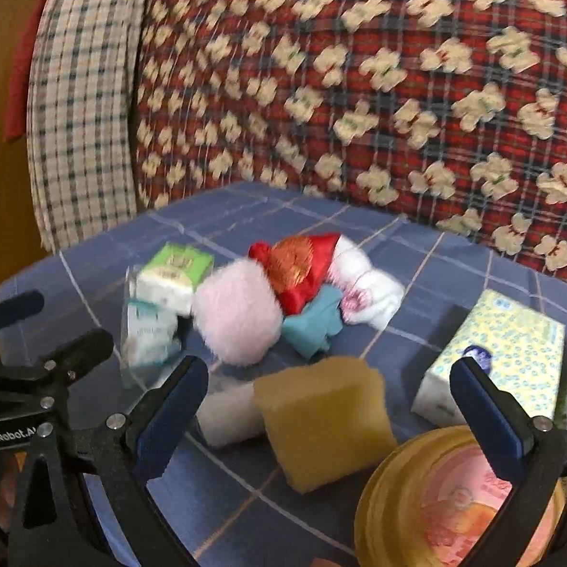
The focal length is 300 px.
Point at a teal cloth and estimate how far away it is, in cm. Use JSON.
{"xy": [315, 325], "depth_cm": 22.8}
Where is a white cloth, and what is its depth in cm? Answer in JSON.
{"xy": [368, 291], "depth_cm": 24.7}
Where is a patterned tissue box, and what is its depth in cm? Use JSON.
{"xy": [497, 356], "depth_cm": 17.0}
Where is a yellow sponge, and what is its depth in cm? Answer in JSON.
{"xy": [327, 419], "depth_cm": 13.0}
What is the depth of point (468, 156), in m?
0.389
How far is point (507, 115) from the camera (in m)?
0.324
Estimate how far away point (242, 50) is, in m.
0.467
